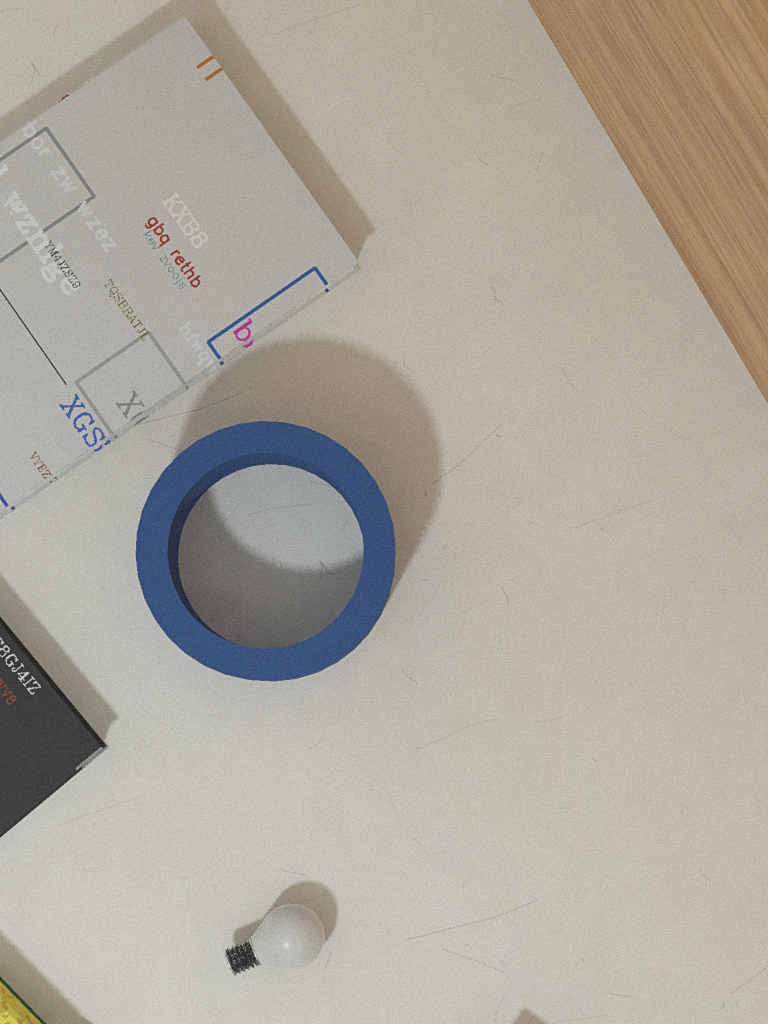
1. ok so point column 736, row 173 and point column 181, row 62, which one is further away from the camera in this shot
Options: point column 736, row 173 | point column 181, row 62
point column 181, row 62
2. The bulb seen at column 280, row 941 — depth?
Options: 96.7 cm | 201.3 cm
96.7 cm
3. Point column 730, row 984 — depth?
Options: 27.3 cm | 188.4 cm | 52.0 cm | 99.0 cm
99.0 cm
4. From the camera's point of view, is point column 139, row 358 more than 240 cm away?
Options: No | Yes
No
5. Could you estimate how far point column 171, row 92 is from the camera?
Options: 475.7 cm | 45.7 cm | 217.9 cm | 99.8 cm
99.8 cm
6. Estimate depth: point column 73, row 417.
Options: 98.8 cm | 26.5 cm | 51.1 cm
98.8 cm
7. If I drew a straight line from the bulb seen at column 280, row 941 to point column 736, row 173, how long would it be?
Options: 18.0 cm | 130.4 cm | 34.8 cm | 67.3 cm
34.8 cm
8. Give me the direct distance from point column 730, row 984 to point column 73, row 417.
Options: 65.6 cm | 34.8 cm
34.8 cm
